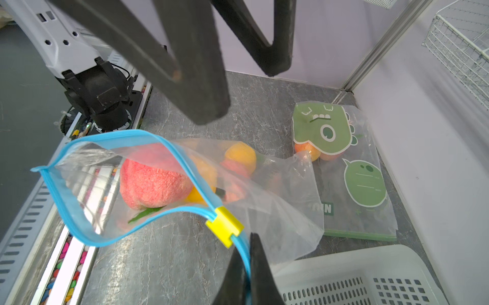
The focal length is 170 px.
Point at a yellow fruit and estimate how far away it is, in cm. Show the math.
Pixel: (306, 146)
Endpoints: (295, 143), (319, 156)
Size in pixels = √((319 − 295)² + (156 − 143)²) = 27 px
True size ≈ 6.5 cm
Depth = focal length × true size / size in pixels = 170 × 6.5 / 27 = 40.9 cm
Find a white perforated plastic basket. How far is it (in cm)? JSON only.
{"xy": [384, 274], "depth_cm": 32.5}
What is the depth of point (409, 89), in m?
0.514
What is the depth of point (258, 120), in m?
0.509
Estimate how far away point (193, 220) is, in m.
0.341
